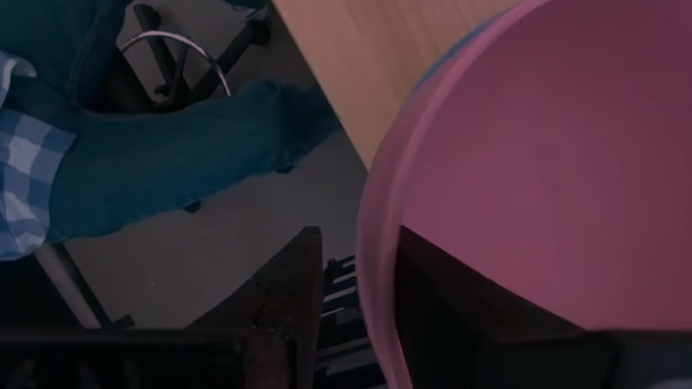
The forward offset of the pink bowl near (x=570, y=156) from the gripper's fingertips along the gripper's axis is 3.9 cm.
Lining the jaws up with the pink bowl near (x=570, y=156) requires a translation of 7.8 cm right and 1.0 cm up.
